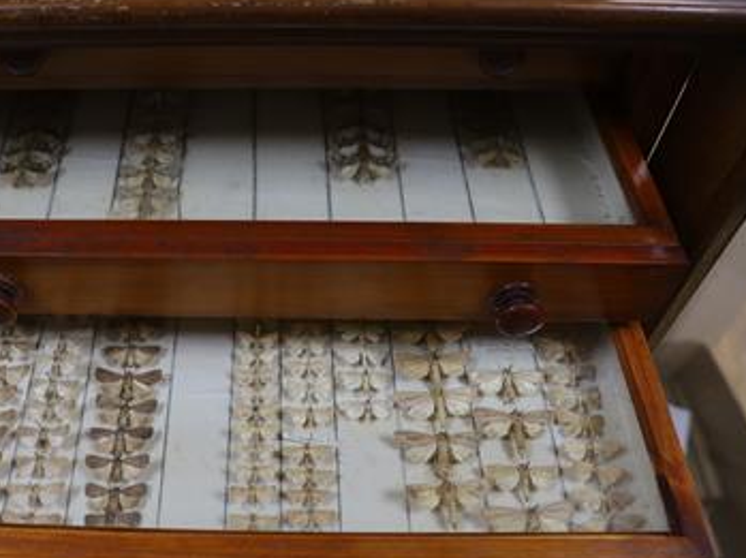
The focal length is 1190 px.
Looking through the camera, the point at (78, 422) is about 58.3 cm away.
The camera is separated from the point at (296, 253) by 53.6 cm.
In this image, the depth of the open drawer seen at (268, 206) is roughly 59.6 cm.
